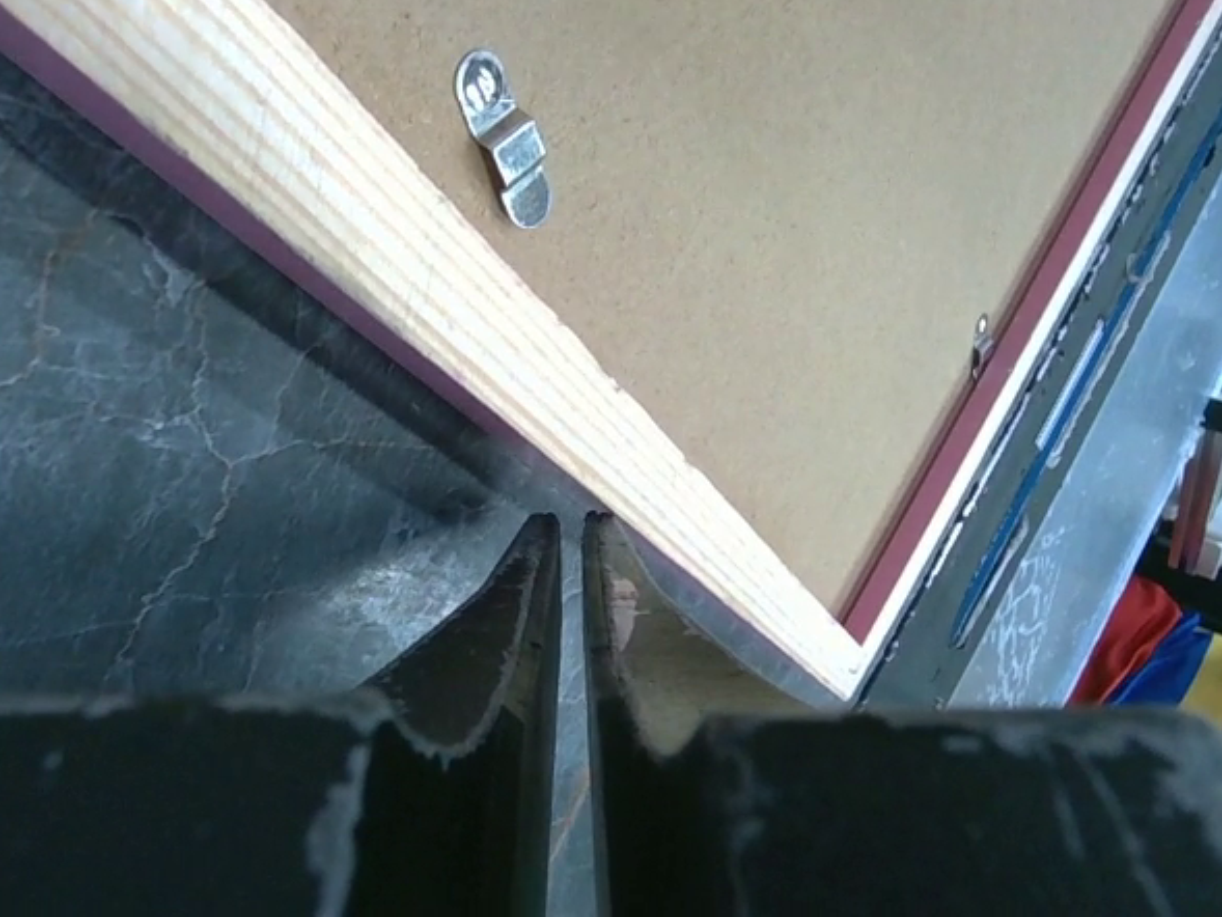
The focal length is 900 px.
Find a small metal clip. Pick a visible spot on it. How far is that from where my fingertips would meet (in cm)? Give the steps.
Where the fingertips would meet: pixel (568, 534), depth ~ 14.9 cm
Small metal clip: pixel (509, 133), depth ~ 11.4 cm
Ahead = object depth - fingertip depth = 11.4 - 14.9 = -3.5 cm
Right of the fingertips ~ -0.7 cm
Down from the fingertips ~ -5.5 cm
Distance = sqrt(ahead**2 + right**2 + down**2) = sqrt((-3.5)**2 + (-0.7)**2 + (-5.5)**2) = 6.6 cm
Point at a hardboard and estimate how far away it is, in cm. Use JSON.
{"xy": [820, 96], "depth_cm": 16.9}
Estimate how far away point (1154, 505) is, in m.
0.764
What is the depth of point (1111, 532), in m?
0.649
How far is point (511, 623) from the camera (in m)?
0.096
